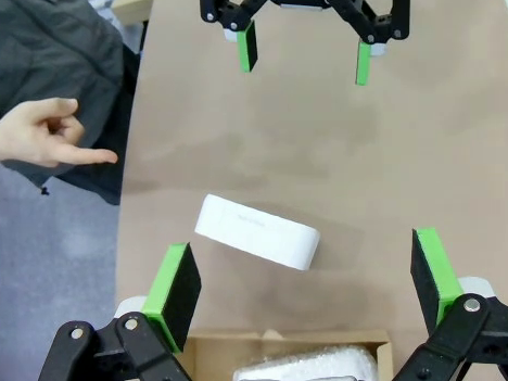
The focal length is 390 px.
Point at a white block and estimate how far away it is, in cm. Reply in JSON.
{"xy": [286, 242], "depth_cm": 40.9}
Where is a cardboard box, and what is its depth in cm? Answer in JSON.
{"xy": [211, 357], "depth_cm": 43.9}
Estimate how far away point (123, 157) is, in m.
0.762
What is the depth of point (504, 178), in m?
0.459
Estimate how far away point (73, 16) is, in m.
0.606
